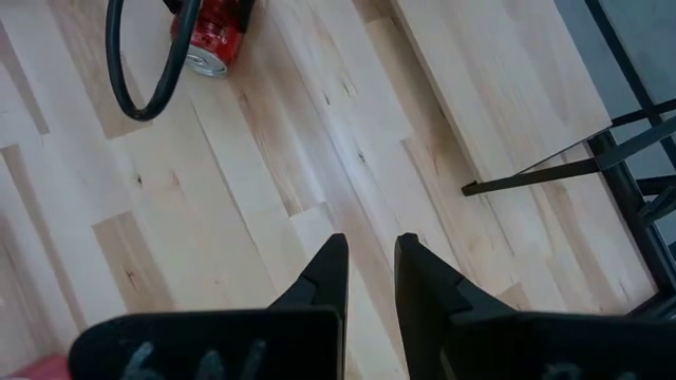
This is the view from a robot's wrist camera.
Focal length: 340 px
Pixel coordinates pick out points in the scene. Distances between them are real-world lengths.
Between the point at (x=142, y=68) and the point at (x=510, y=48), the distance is 40.9 centimetres.
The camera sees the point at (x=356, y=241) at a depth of 37.6 centimetres.
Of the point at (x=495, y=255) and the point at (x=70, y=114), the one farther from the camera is the point at (x=495, y=255).
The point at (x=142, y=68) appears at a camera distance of 35.2 centimetres.
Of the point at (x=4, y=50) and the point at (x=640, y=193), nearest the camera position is the point at (x=4, y=50).
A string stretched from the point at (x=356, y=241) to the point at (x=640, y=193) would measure 38.0 centimetres.
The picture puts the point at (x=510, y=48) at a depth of 39.8 centimetres.
